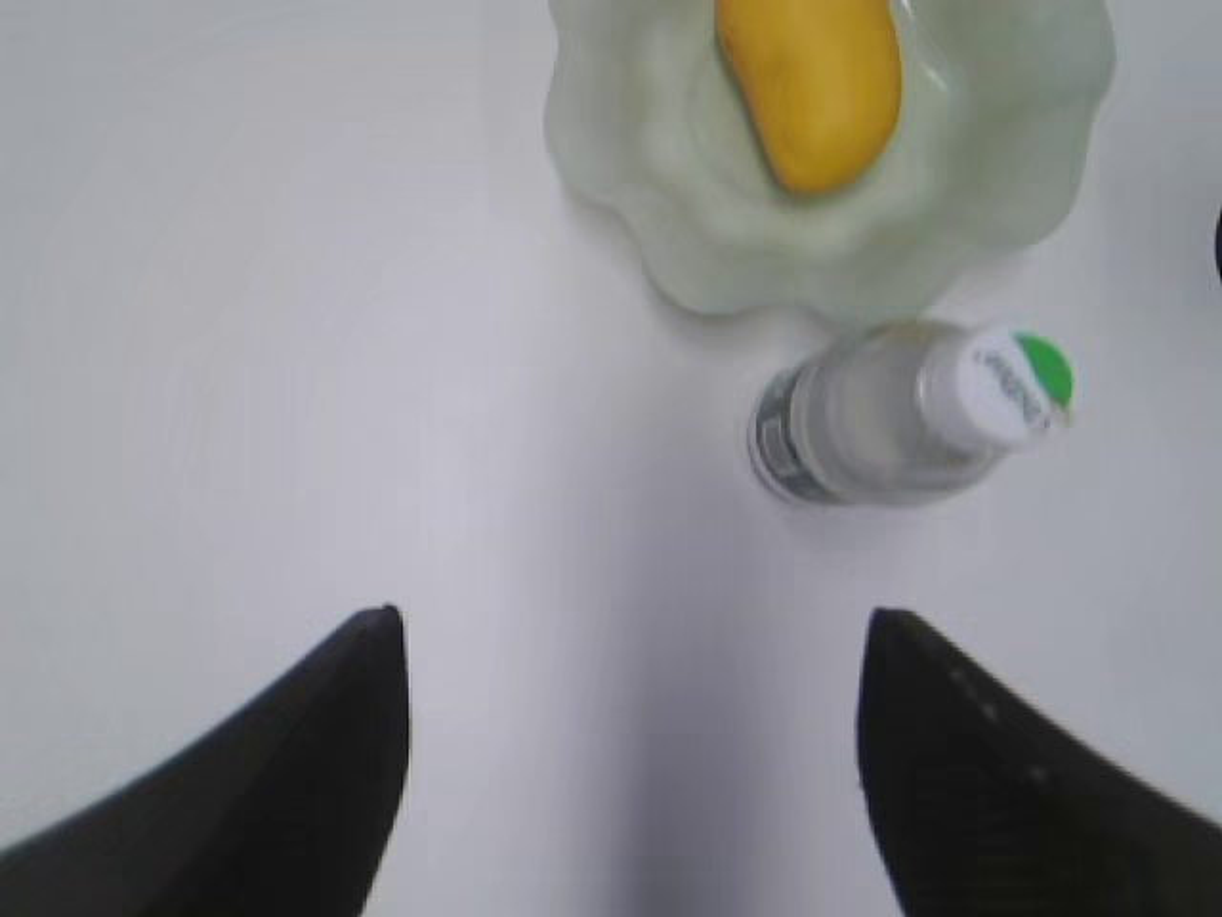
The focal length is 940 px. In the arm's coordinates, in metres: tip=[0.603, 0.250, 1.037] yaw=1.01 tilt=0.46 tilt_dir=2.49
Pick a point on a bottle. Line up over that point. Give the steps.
Bottle: pixel (898, 419)
Going straight down, the gripper lands at: (589, 570)
Error right in the picture ≈ 0.080 m
Error up in the picture ≈ 0.050 m
Picture right, in the arm's axes = (cos(yaw), sin(yaw)) = (cos(1.01), sin(1.01)) = (0.532, 0.847)
Picture up, in the arm's axes = (-sin(yaw), cos(yaw)) = (-0.847, 0.532)
Move = error right · picture right + error up · picture up = 0.080 · (0.532, 0.847) + 0.050 · (-0.847, 0.532) = (0.000, 0.094) m
Target = tip + move = (0.603, 0.250) + (0.000, 0.094) = (0.603, 0.344) m
Distance to move = √(0.000² + 0.094²) = 0.094 m
Lined up before moving (within 0.02 m)? 0.094 ≥ 0.02, so no
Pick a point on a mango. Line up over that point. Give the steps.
Mango: pixel (816, 65)
Going straight down, the gripper lands at: (589, 570)
Error right in the picture ≈ 0.079 m
Error up in the picture ≈ 0.186 m
Picture right, in the arm's axes = (cos(yaw), sin(yaw)) = (cos(1.01), sin(1.01)) = (0.532, 0.847)
Picture up, in the arm's axes = (-sin(yaw), cos(yaw)) = (-0.847, 0.532)
Move = error right · picture right + error up · picture up = 0.079 · (0.532, 0.847) + 0.186 · (-0.847, 0.532) = (-0.116, 0.166) m
Target = tip + move = (0.603, 0.250) + (-0.116, 0.166) = (0.487, 0.416) m
Distance to move = √((-0.116)² + 0.166²) = 0.203 m
Lined up before moving (within 0.02 m)? 0.203 ≥ 0.02, so no
